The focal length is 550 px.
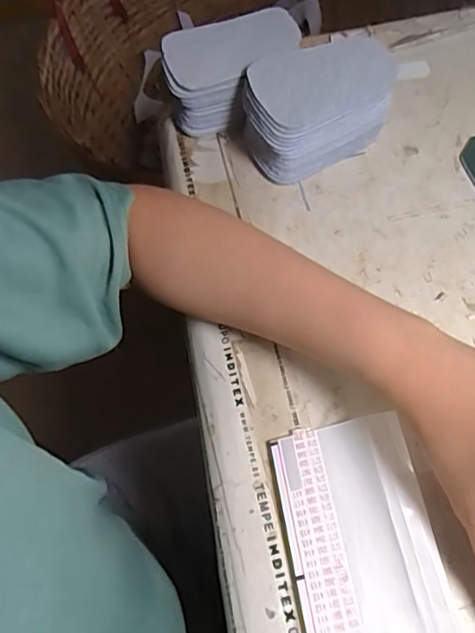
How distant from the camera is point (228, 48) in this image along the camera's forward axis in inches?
15.56

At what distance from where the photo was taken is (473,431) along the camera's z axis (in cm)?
23.8

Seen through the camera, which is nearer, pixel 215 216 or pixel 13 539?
pixel 13 539

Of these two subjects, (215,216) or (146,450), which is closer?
(215,216)

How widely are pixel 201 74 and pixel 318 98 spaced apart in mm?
91

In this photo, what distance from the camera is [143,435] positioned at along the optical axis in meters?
0.606

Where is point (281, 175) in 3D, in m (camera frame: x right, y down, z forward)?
(0.033, -0.107, 0.399)

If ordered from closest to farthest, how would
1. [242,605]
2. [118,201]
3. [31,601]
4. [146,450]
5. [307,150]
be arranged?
[31,601] < [242,605] < [118,201] < [307,150] < [146,450]

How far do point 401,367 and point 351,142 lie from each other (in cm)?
20.5

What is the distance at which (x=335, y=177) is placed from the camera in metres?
0.408

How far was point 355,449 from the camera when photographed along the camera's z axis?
1.030 feet

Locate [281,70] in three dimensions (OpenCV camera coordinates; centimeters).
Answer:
(3.1, -17.7, 37.3)

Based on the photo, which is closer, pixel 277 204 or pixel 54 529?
pixel 54 529

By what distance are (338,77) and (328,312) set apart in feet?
0.605

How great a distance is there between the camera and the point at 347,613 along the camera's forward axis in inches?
11.26

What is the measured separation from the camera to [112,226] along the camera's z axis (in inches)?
13.23

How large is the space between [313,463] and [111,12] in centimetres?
110.6

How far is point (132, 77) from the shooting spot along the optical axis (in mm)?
1177

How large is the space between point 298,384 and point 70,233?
161mm

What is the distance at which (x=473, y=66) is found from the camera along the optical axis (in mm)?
445

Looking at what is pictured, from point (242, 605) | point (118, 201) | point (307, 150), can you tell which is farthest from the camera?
point (307, 150)

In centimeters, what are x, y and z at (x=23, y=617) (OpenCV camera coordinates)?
(-7.5, 10.5, 21.3)

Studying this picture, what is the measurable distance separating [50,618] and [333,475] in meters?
0.154
